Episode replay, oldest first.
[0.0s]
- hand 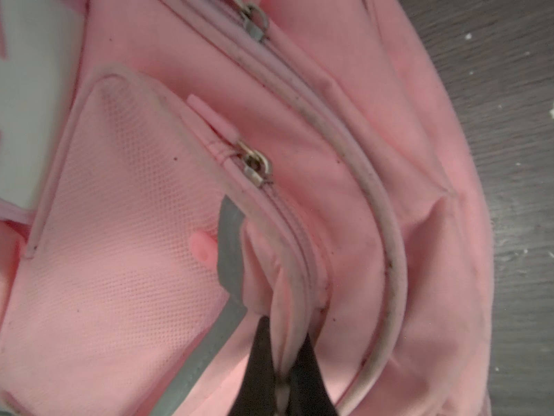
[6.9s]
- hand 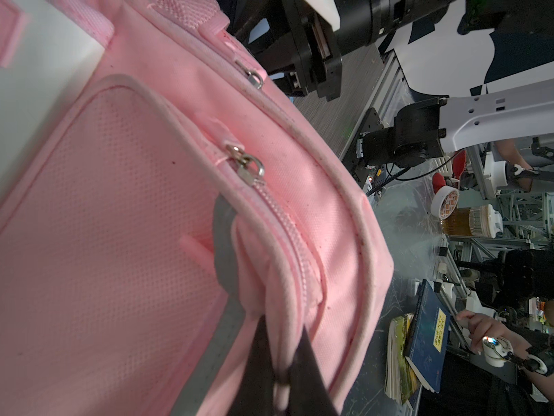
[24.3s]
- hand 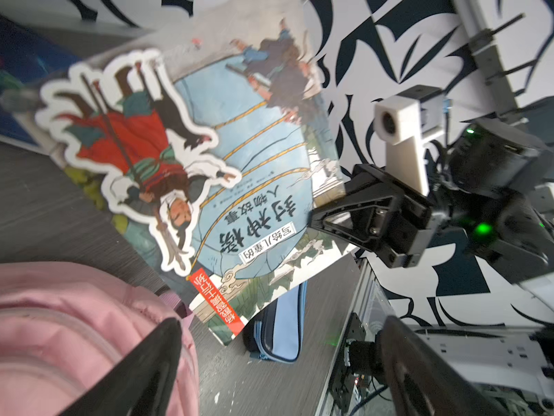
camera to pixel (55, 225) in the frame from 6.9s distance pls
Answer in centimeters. 10.4
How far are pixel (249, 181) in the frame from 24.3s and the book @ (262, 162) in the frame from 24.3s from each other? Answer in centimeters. 1.7
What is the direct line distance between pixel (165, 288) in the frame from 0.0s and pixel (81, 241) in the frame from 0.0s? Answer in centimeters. 4.6
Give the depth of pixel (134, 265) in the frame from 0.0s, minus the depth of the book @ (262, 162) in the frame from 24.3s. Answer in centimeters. -7.1
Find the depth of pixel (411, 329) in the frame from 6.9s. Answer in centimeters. 53.0
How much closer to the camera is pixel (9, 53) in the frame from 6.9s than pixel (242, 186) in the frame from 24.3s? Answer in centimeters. 8.9
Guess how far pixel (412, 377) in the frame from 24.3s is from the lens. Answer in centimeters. 7.6
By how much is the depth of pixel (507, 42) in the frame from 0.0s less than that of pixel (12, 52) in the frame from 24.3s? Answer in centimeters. 15.8
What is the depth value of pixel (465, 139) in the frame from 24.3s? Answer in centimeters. 23.0
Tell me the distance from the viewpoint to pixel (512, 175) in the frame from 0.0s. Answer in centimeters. 11.0
